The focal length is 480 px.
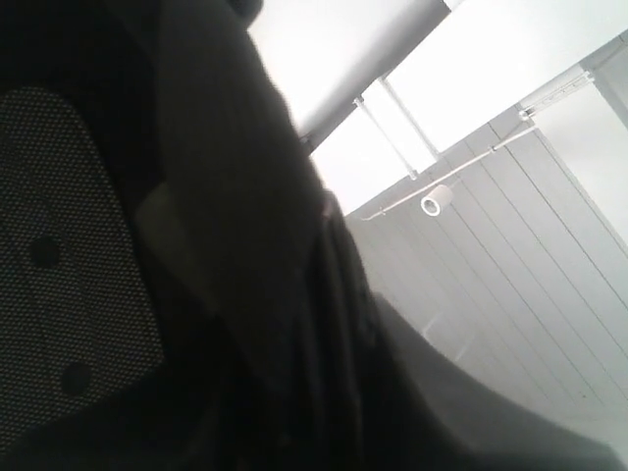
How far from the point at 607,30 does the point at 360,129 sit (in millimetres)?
1728

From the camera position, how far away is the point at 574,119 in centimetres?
263.5

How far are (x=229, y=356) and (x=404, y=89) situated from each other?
3328 mm

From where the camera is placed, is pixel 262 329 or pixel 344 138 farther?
pixel 344 138

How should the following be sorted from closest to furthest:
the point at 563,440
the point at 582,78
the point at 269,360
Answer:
the point at 563,440 < the point at 269,360 < the point at 582,78

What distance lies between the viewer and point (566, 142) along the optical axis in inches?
107.99

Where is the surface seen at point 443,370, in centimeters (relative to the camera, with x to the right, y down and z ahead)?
(2.2, 2.7, 8.3)

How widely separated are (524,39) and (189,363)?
2.715 m

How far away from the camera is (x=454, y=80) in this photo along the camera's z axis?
2.887 metres

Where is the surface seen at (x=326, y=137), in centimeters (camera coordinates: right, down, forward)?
(10.8, -58.0, 369.5)

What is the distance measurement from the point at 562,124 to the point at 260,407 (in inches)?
118.42

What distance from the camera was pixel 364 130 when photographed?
353.1cm

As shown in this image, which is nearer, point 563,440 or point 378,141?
point 563,440

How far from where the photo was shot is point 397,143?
3.489 meters

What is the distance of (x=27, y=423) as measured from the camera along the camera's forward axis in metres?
0.159

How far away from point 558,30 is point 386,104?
1.275 metres

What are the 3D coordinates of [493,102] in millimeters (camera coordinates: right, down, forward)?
(1030, -632, 2768)

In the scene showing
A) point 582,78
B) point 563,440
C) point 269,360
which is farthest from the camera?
point 582,78

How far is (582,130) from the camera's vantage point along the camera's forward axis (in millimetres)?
2631

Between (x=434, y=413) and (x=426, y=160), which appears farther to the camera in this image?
(x=426, y=160)

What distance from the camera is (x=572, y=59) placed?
2.282 m

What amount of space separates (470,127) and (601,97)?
28.24 inches

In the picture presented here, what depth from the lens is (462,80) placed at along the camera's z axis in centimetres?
284.3
